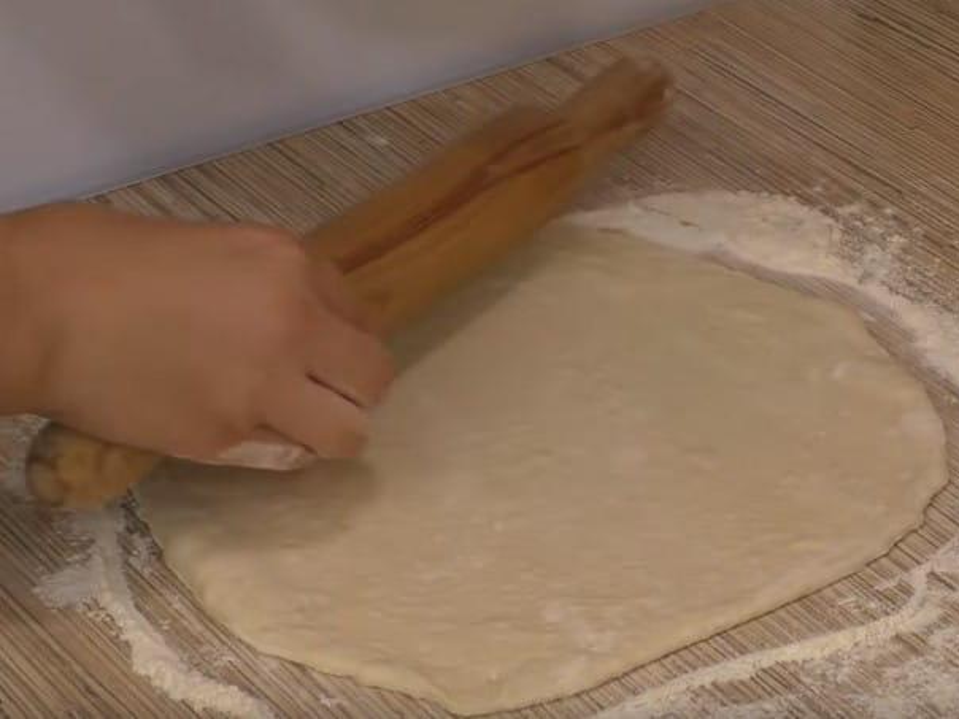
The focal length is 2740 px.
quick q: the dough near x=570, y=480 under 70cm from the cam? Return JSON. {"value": false}
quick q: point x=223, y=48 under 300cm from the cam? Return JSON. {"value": true}
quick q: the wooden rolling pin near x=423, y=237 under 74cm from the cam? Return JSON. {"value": false}
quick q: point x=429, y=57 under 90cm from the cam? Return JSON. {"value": false}
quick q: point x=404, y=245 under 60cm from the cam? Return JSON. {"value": false}
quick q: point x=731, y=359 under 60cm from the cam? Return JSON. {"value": false}
